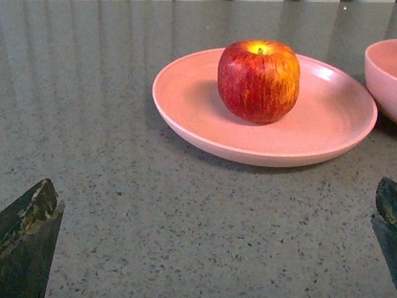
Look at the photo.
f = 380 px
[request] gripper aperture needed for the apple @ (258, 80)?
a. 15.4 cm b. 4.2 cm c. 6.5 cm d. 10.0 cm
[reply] c
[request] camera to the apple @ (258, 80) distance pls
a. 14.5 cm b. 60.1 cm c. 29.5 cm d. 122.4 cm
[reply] c
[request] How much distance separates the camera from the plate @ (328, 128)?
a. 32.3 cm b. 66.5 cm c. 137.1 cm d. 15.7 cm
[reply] a
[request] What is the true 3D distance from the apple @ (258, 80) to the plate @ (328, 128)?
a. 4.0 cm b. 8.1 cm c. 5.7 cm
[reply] b
